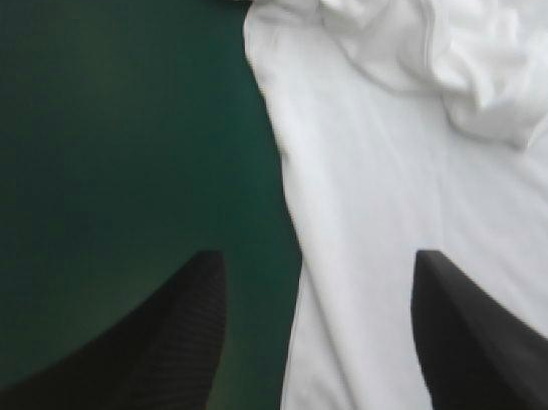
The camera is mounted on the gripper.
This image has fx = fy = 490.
Question: Shift needed to aim at the T-shirt at (412, 59), excluding any forward motion? Measure in centimeters. No need to be exact.
Answer: 7 to the right, then 1 up

Question: Need depth of the T-shirt at (412, 59) from the camera. Measure in centimeters. No need to be exact. Digits only.
Answer: 36

